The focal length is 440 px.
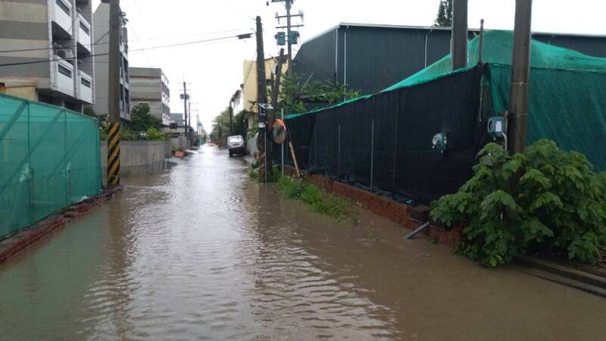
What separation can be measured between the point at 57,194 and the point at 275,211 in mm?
4477

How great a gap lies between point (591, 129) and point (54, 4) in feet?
87.4

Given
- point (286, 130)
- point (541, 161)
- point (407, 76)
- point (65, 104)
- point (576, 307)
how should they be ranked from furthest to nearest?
1. point (65, 104)
2. point (407, 76)
3. point (286, 130)
4. point (541, 161)
5. point (576, 307)

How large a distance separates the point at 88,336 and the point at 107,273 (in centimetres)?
180

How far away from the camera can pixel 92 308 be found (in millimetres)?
4121

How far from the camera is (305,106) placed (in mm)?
23578

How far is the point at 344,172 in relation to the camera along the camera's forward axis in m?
11.4

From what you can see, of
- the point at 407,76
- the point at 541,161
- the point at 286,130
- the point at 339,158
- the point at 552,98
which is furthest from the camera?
the point at 407,76

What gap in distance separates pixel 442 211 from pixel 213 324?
10.7 ft

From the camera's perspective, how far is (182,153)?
4084 cm

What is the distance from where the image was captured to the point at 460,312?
4039 millimetres

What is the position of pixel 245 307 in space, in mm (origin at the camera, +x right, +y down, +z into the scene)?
(-551, 1316, 4211)

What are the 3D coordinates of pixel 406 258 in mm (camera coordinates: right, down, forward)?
(1378, 1176, 5828)

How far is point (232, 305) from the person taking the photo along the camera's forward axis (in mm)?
4266

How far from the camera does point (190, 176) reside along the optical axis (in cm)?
2044

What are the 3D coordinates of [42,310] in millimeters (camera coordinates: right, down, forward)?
(-2417, 1298, 4062)

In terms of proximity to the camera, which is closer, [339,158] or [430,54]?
[339,158]

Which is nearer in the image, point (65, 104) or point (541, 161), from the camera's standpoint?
point (541, 161)

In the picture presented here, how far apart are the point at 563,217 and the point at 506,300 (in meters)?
1.35

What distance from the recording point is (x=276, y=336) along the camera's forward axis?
3584 mm

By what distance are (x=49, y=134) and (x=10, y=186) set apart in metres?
2.13

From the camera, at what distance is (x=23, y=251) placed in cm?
618

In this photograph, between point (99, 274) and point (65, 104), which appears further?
point (65, 104)
